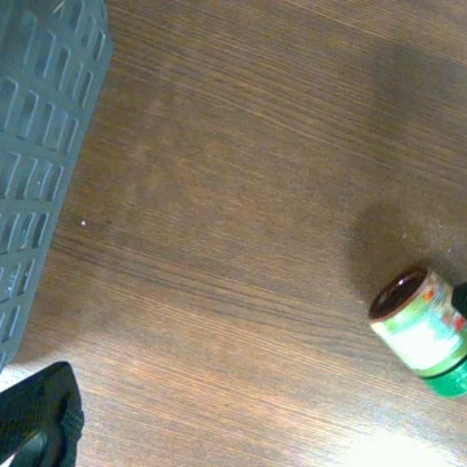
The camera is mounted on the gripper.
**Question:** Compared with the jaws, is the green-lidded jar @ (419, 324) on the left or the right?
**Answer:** Right

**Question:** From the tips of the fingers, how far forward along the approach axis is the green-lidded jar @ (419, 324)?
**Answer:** 6.9 in

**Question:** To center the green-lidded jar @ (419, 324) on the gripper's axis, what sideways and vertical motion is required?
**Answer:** Right by 3.7 in and down by 4.8 in

